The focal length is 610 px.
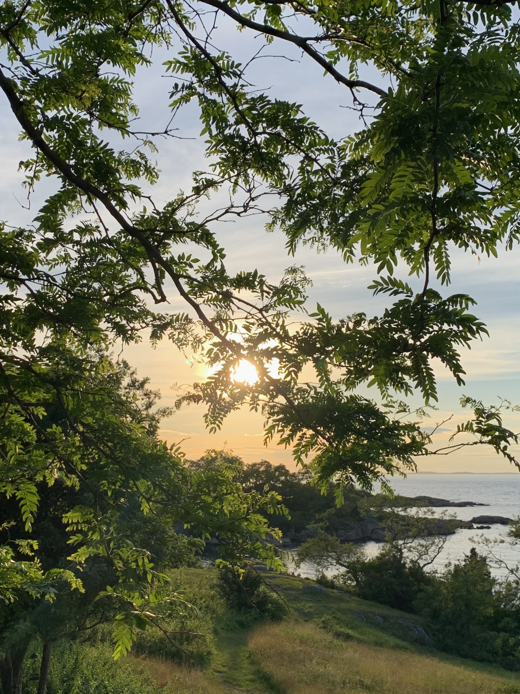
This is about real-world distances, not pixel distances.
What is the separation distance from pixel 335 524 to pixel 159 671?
147ft

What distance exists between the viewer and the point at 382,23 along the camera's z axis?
4.03 meters

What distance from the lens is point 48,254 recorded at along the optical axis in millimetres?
4501

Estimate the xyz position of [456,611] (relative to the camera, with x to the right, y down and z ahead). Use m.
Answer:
(10.68, 14.45, 33.65)

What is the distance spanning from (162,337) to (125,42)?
227 centimetres

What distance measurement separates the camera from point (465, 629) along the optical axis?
3321 cm

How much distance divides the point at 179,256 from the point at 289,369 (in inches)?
57.5

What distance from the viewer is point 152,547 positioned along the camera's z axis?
9.88m

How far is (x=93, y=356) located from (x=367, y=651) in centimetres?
2408

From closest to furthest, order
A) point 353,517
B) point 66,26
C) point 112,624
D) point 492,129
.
point 492,129 → point 66,26 → point 112,624 → point 353,517

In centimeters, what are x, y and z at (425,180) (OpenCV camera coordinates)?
(52, -53, 199)

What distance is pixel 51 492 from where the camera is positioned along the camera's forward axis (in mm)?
12238

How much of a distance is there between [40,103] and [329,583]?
42930 millimetres

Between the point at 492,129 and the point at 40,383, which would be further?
the point at 40,383

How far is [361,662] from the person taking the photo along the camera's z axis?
877 inches

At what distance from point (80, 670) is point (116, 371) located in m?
12.1

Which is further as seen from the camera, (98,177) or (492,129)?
(98,177)

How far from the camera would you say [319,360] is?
3096 mm

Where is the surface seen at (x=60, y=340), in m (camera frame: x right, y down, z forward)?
(-1.47, -0.04, 4.38)

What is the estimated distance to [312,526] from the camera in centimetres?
4182

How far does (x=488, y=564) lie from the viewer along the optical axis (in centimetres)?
3911

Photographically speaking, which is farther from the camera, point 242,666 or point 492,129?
point 242,666

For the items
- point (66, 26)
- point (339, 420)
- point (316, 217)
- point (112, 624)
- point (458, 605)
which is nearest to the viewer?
point (339, 420)
